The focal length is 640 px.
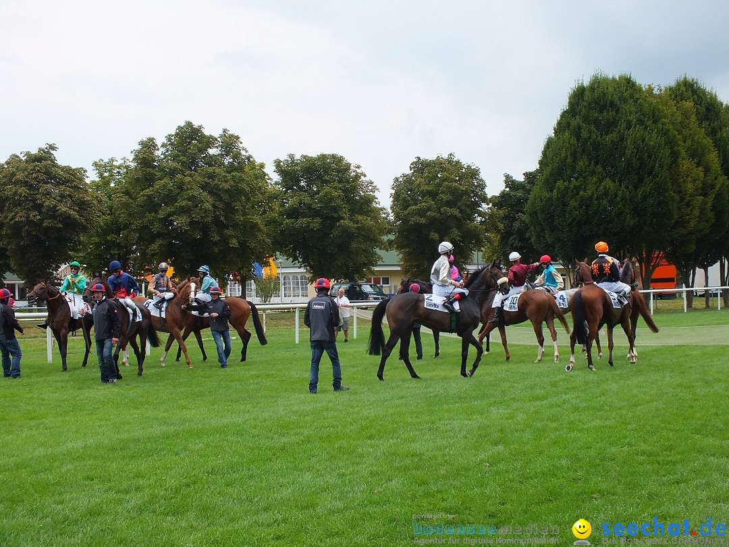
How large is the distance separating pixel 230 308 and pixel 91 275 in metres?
25.9

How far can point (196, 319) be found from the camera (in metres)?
15.6

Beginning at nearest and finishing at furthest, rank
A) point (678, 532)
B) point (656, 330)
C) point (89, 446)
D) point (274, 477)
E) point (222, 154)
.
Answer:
point (678, 532) < point (274, 477) < point (89, 446) < point (656, 330) < point (222, 154)

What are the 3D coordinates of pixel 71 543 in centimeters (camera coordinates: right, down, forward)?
(-201, 186, 437)

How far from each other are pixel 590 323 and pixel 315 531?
28.0ft

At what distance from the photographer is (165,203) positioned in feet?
101

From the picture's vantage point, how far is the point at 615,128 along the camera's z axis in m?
30.3

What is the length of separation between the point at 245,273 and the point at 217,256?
518cm

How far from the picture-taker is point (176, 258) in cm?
3128

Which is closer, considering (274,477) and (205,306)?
(274,477)

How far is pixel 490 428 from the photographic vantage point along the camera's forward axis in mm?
7129

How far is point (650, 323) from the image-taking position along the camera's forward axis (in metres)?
13.2

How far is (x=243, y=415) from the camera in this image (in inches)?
332

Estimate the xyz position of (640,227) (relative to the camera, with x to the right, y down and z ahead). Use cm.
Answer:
(1292, -217, 2983)

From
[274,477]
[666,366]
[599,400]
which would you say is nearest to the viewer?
[274,477]

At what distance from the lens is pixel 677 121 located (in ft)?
104

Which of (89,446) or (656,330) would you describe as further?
(656,330)

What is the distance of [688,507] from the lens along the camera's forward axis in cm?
467

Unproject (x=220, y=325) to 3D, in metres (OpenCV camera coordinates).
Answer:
(-3.42, 1.24, 15.09)

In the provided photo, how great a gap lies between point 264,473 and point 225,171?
89.8ft

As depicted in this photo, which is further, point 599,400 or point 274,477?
point 599,400

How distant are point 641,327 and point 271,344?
473 inches

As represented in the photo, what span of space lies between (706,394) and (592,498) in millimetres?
4304
